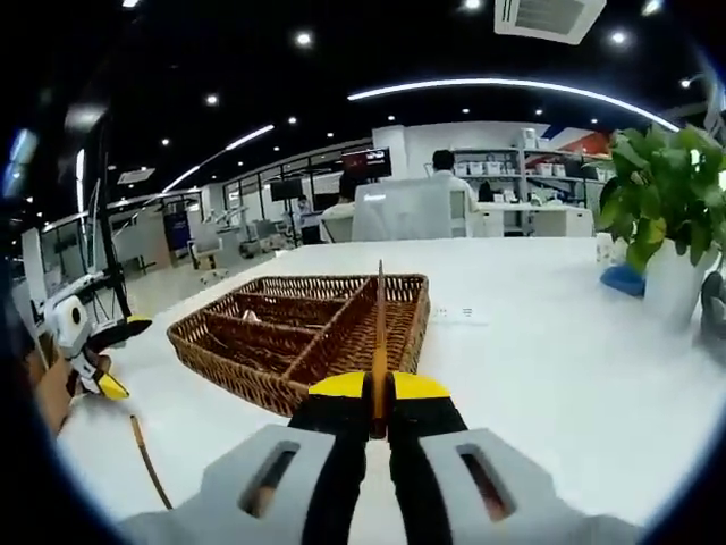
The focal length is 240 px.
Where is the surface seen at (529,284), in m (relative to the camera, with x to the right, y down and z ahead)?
(0.312, 0.041, 0.409)

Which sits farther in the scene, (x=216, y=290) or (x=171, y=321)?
(x=216, y=290)

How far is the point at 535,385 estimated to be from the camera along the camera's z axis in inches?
7.16

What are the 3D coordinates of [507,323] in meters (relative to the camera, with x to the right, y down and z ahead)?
(0.189, 0.083, 0.295)

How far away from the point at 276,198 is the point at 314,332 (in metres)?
4.00

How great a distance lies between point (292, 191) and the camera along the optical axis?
378.2 cm

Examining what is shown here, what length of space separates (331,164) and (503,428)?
5529mm

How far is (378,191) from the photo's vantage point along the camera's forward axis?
104.5 cm

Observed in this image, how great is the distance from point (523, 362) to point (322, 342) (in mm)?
227

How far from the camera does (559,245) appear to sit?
65.4cm

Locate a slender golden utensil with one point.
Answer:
(379, 341)

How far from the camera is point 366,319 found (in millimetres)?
342

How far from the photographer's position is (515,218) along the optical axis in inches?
141.09

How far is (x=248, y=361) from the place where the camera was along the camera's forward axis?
0.852ft

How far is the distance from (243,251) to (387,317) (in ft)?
16.39

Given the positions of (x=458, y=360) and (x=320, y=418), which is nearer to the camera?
(x=320, y=418)

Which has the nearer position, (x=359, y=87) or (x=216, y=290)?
(x=216, y=290)

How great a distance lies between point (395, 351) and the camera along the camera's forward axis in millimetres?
265
